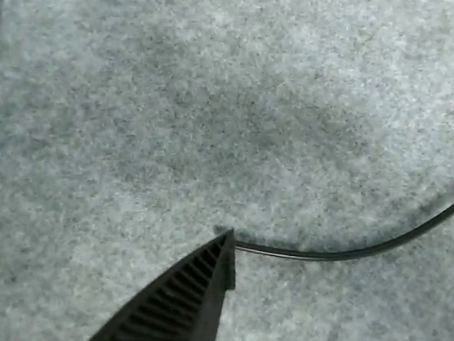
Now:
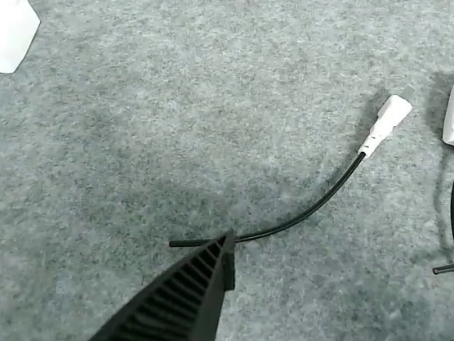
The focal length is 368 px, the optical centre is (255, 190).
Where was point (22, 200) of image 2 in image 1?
[47, 129]
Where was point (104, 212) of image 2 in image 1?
[145, 173]
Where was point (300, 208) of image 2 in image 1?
[380, 234]
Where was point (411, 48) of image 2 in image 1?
out of view
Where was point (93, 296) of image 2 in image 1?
[116, 275]
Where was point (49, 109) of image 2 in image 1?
[97, 7]
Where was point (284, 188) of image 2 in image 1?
[368, 203]
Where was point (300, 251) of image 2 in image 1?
[366, 287]
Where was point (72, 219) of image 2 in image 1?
[105, 172]
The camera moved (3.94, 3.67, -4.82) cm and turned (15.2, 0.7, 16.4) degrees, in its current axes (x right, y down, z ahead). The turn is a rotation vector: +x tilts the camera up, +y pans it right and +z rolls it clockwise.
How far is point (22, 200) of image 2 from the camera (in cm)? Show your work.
In image 1: (47, 129)
Lens distortion: small
With the camera's turn undone = (47, 129) rotated by (-15.2, -0.7, -16.4) degrees = (43, 289)
Shift in y = 289 - 200 = 89 px
Pixels from centre = 289 - 190 = 99 px
Depth = (focal length × move down - pixels from centre × move ahead) / shift = (368 × 3.67 - 99 × (-4.82)) / 89 = (1350.56 - (-477.18)) / 89 = 1827.74 / 89 = 20.5 cm
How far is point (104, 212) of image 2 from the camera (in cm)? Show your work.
In image 1: (145, 173)
Lens distortion: small
With the camera's turn undone = (145, 173) rotated by (-15.2, -0.7, -16.4) degrees = (150, 305)
Shift in y = 305 - 212 = 93 px
Pixels from centre = 305 - 190 = 115 px
Depth = (focal length × move down - pixels from centre × move ahead) / shift = (368 × 3.67 - 115 × (-4.82)) / 93 = (1350.56 - (-554.3)) / 93 = 1904.86 / 93 = 20.5 cm
